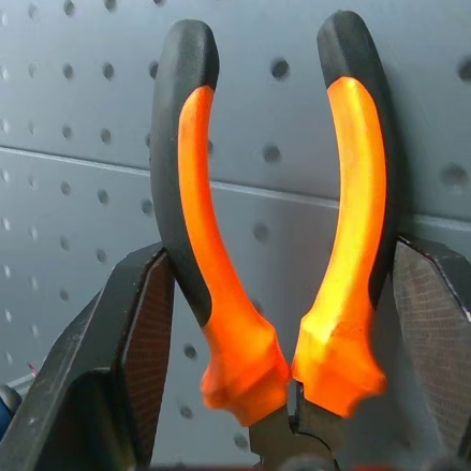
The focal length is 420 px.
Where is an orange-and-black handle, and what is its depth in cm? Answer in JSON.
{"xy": [246, 374], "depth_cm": 8.6}
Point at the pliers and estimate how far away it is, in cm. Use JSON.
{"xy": [337, 373], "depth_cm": 8.6}
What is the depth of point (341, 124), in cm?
9.4
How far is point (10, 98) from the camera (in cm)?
19.1
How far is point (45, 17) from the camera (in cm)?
17.0
